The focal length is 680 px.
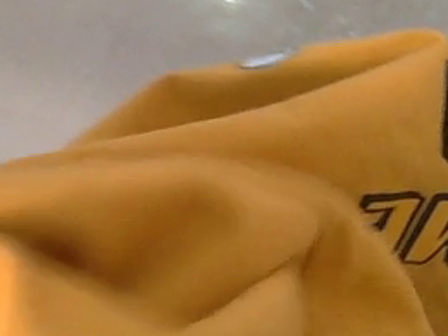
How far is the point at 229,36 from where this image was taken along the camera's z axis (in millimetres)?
384

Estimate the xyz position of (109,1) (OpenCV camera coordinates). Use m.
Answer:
(-0.073, -0.106, 0.429)

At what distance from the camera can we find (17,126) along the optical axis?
1.364 ft

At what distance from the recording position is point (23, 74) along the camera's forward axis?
17.03 inches

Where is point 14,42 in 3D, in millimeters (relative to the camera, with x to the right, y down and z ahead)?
(-142, -85, 447)

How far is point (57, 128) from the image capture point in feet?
1.322

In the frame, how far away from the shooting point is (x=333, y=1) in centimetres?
36.8

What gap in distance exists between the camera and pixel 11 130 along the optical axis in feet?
1.372

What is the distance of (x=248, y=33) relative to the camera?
38.0 centimetres

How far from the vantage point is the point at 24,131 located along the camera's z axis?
0.413 metres

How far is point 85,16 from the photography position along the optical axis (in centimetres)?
43.1

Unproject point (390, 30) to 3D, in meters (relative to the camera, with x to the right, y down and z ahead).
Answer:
(0.081, -0.068, 0.350)
